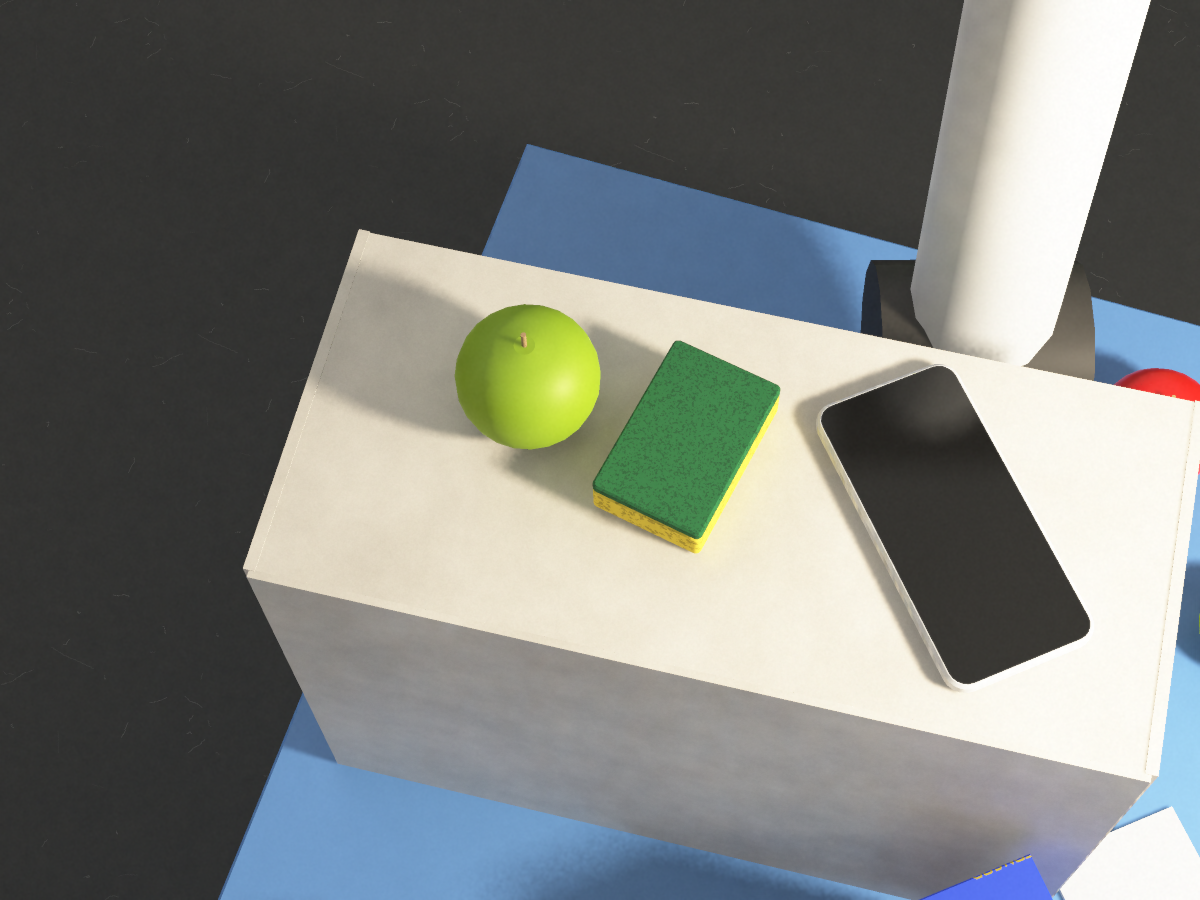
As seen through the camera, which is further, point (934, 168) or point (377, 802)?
point (377, 802)

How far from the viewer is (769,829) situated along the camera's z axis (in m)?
1.12

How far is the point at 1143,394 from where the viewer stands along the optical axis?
0.97 m

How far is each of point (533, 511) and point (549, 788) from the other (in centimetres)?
26.4

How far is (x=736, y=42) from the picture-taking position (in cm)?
232.7

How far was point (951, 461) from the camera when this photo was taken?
3.112 feet

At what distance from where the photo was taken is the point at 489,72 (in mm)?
2315

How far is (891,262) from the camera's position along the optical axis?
1130 millimetres

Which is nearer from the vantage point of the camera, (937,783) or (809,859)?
(937,783)

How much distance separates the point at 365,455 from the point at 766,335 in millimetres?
206

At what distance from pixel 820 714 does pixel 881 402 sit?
156 mm

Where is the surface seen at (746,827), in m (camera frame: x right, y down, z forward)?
(0.083, 0.213, 1.127)

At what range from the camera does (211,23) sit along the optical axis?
2.35 m

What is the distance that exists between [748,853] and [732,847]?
0.037ft

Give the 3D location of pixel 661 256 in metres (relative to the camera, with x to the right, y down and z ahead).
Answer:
(0.042, -0.133, 1.373)

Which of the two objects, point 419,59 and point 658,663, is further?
point 419,59

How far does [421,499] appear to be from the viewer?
3.129 ft

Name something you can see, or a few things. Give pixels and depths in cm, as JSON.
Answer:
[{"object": "sponge", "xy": [686, 446], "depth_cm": 93.6}]
